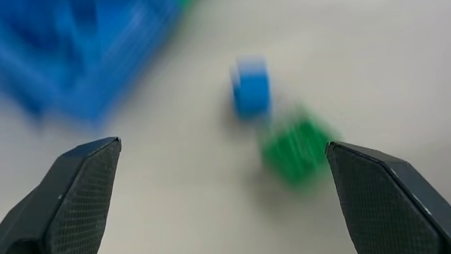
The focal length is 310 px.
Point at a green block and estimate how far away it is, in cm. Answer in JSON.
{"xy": [292, 146], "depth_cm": 16.5}
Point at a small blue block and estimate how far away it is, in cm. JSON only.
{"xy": [251, 82], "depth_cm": 19.7}
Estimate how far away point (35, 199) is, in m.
0.063
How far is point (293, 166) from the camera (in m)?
0.159
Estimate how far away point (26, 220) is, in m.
0.059
